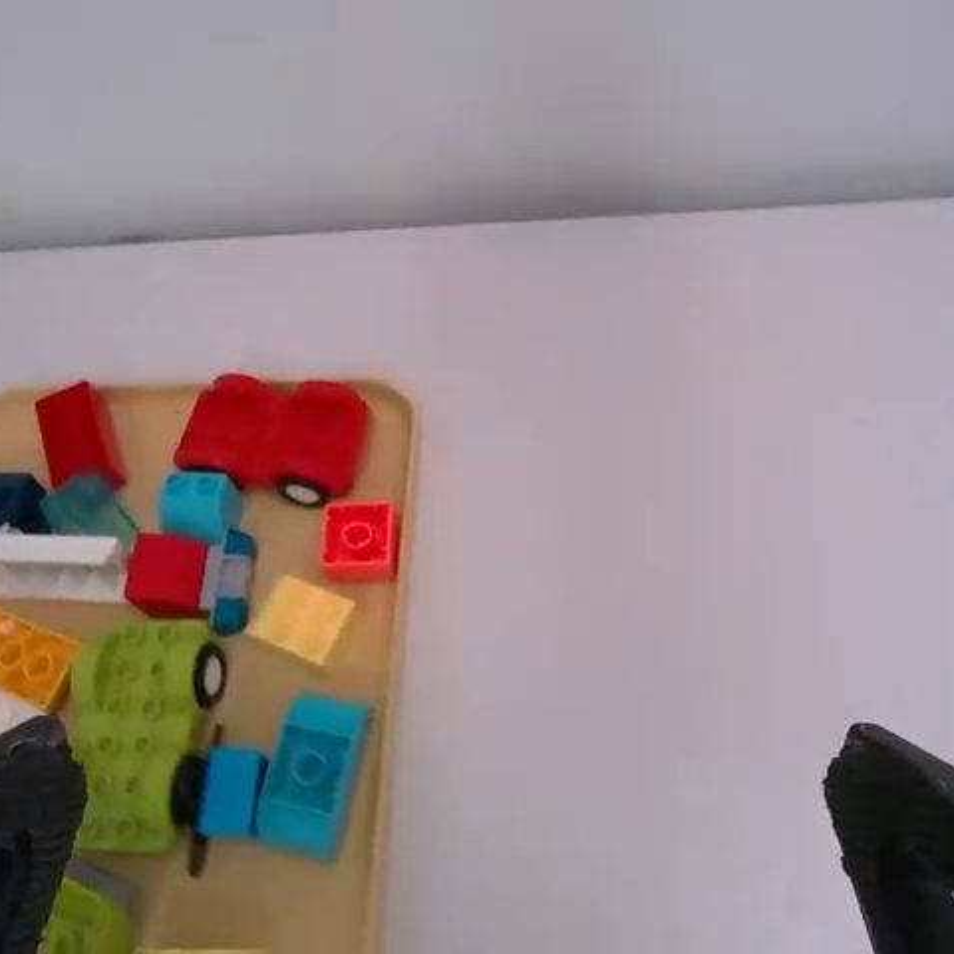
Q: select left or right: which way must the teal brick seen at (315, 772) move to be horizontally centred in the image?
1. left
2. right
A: 2
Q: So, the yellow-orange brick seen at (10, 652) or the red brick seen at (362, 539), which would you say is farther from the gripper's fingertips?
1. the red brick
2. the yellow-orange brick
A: 2
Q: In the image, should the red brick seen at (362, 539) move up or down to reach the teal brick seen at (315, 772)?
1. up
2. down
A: 2
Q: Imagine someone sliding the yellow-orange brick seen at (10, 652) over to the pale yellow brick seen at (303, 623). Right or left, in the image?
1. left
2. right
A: 2
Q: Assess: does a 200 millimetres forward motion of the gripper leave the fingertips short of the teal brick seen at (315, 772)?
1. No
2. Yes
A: 1
